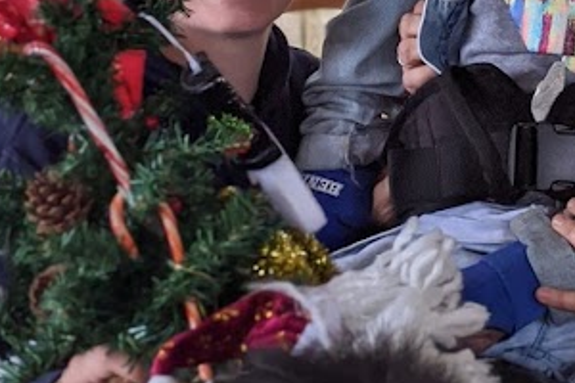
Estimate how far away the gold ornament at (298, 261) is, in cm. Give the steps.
Opposite edges: (252, 270), (334, 270)
Physical span ≈ 7.6 cm
Span in the image = 334 - 252 = 82 px
Focal length ≈ 1560 px
Depth = focal length * physical span / span in the image = 1560 * 7.6 / 82 = 144.6 cm
